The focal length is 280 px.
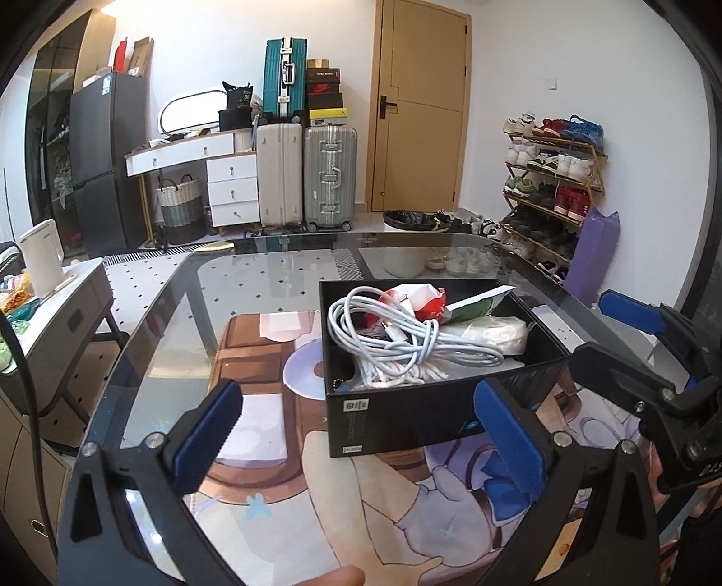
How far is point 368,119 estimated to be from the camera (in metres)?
1.929

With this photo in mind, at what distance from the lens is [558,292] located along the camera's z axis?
1.340 feet

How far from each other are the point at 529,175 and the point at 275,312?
1.917 metres

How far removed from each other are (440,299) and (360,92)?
2.298 m

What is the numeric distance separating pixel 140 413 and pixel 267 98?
185.3cm

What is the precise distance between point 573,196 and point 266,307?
1546 millimetres

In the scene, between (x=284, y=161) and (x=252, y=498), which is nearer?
(x=252, y=498)

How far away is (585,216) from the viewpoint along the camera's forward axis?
1.034m

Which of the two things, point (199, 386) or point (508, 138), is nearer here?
point (199, 386)

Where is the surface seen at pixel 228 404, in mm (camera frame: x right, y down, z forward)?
(-49, 39, 89)

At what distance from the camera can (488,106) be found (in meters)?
1.752

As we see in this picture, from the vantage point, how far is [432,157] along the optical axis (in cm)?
221.8

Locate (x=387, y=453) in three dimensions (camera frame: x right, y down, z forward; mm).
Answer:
(20, 109, 174)

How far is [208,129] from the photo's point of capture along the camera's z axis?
1353 millimetres

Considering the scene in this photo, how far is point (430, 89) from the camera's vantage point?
6.041 ft

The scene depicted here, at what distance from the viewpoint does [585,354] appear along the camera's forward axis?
0.084 metres

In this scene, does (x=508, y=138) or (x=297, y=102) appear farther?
(x=508, y=138)
